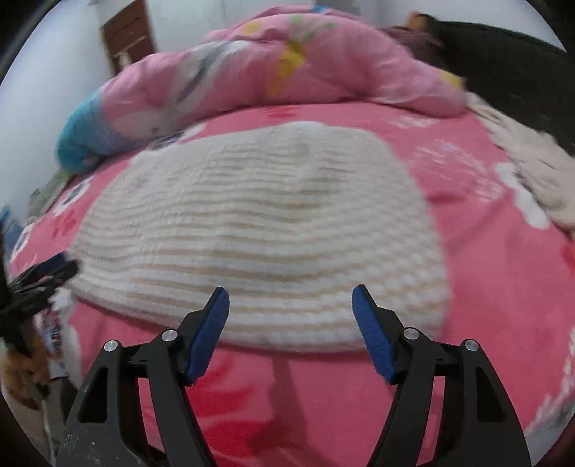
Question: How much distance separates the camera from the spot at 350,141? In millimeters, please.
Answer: Around 264 mm.

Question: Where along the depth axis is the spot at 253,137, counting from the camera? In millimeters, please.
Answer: Around 270 mm.

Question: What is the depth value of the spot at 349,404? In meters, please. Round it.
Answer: Around 0.12 m.

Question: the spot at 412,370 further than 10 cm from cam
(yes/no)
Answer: No.

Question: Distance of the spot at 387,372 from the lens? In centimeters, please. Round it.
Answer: Around 6 cm.

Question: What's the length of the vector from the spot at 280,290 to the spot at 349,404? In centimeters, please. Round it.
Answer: Around 10 cm.

